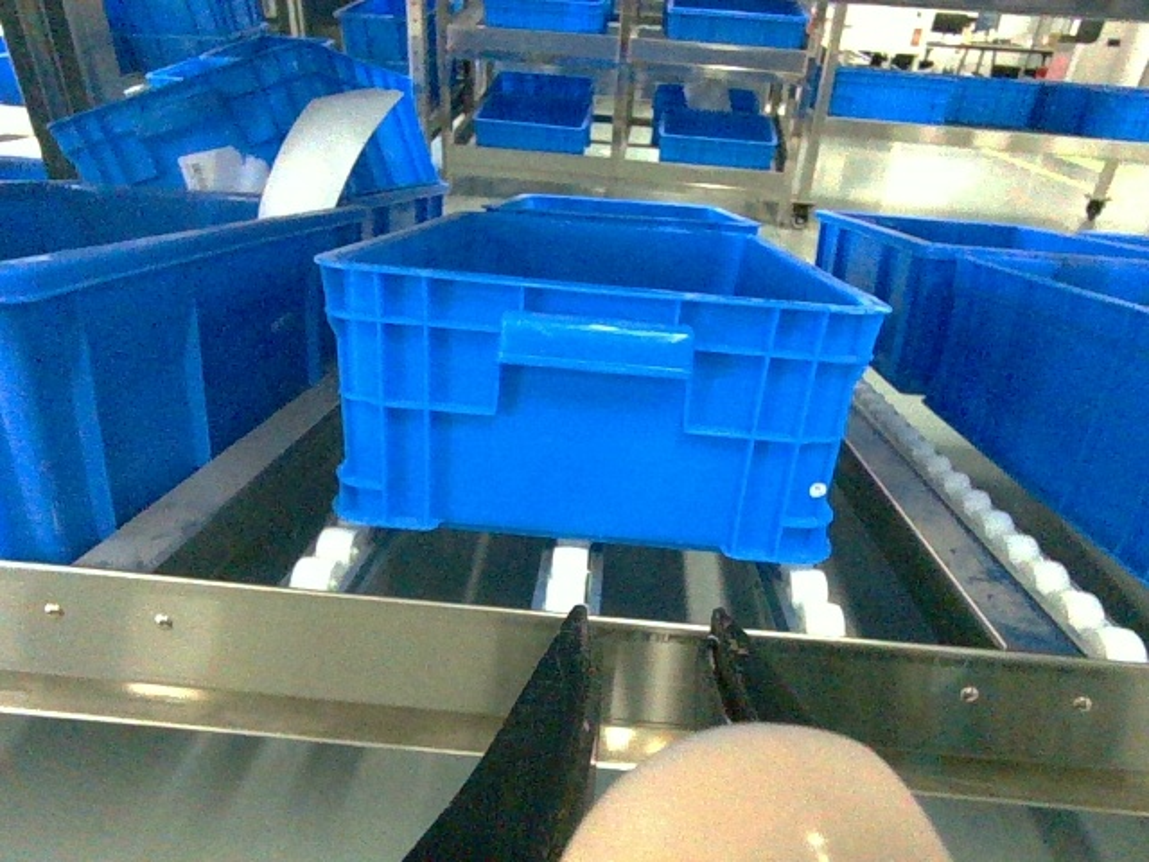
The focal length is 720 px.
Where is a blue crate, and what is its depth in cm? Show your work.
Position in the image: (602, 385)
Endpoints: (339, 348), (852, 396)
Apparent size = √((852 - 339)² + (396 - 348)²) = 515 px
Actual size ≈ 28.3 cm
Depth = focal length · actual size / apparent size = 720 · 28.3 / 515 = 39.6 cm
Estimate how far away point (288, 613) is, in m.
0.35
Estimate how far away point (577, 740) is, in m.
0.08
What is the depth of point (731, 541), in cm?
42.6
